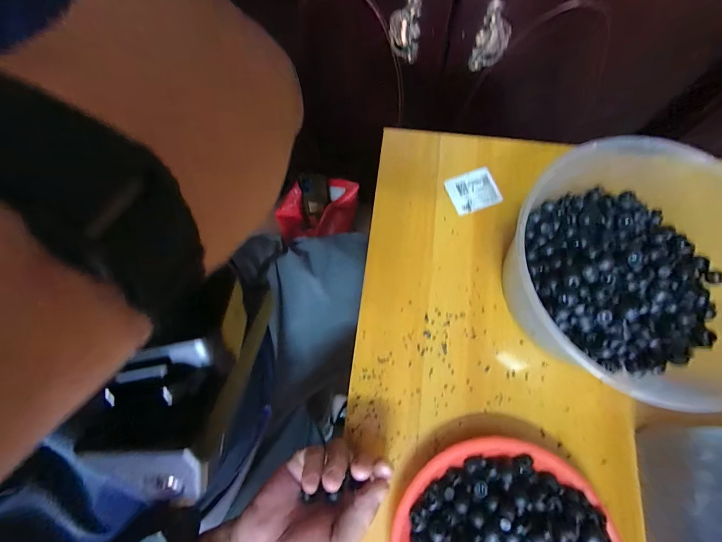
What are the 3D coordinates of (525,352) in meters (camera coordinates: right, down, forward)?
(0.174, 0.087, 0.343)

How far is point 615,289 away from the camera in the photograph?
0.303 m

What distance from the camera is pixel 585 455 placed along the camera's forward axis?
1.029ft

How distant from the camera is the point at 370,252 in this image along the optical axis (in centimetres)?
38.7

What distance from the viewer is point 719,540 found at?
0.789ft

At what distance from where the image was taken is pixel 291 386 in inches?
17.60

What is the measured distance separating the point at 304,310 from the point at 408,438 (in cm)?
21.9

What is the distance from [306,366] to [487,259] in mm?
281

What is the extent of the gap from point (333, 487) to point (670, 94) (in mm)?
623

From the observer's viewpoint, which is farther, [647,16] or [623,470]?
[647,16]

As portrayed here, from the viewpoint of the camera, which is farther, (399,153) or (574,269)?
(399,153)

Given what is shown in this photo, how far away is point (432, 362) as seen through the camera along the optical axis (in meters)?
0.345

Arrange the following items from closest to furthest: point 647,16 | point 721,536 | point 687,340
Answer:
point 721,536
point 687,340
point 647,16

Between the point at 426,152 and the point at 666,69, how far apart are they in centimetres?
31.4

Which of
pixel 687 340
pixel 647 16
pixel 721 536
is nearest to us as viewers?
pixel 721 536

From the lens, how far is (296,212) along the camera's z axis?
85.7cm

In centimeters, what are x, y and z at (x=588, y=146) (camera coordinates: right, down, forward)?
(20.8, -11.4, 29.6)

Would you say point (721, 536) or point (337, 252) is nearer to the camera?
point (721, 536)

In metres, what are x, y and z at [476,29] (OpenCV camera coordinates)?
(0.149, -0.312, 0.419)

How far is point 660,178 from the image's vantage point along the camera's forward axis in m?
0.395

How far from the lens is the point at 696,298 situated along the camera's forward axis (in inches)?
11.98

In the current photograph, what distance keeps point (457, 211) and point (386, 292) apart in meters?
0.133

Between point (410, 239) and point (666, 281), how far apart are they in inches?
9.63
